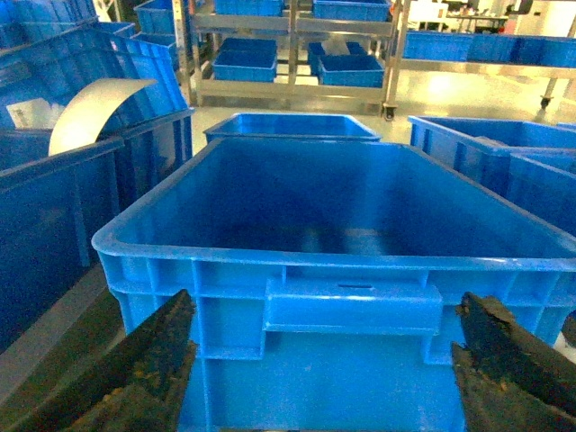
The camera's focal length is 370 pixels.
The curled white sheet at (90, 108) lies at roughly 53 cm from the camera.
The spot at pixel (212, 349) has a depth from the camera of 24 cm.
Between the spot at pixel (403, 169) and the spot at pixel (162, 123), the one that lies farther from the camera is the spot at pixel (162, 123).
Of the spot at pixel (194, 202) and the spot at pixel (403, 319), the camera is farther from the spot at pixel (194, 202).
In this image, the depth of the spot at pixel (486, 329) is roughly 9 cm.
The spot at pixel (64, 38) is at a depth of 56 cm.
The actual distance between the curled white sheet at (90, 108) and the spot at pixel (486, 329) is close to 59 cm.
